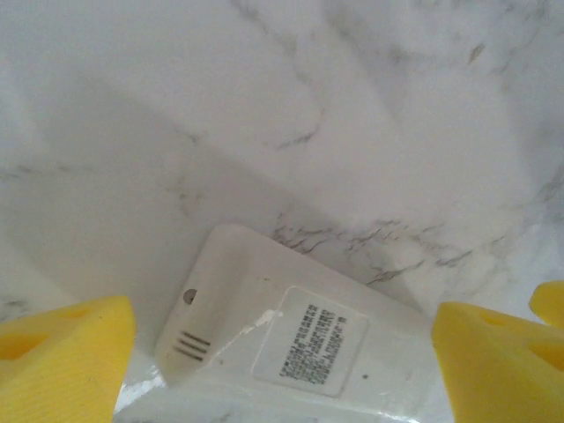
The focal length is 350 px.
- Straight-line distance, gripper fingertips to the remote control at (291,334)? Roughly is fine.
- 1 inch
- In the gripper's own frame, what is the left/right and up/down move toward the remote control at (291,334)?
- right: 0.1 inches; down: 0.8 inches
